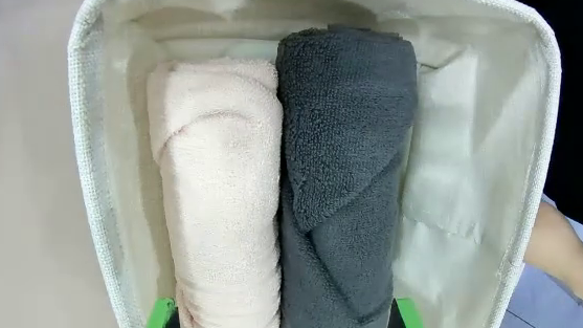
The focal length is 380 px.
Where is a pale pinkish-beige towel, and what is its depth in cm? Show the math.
Pixel: (220, 211)
Endpoints: (165, 218), (276, 209)
Size in the image = sqrt((276 - 165)**2 + (218 - 209)**2) = 111 px
Physical size ~ 6.0 cm
Distance from the camera = focal length * physical size / size in the image = 380 * 6.0 / 111 = 20.5 cm
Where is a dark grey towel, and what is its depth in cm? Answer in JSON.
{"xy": [345, 190], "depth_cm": 20.1}
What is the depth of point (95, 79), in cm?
12.0
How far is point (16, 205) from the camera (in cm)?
23.7
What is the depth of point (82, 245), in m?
0.26
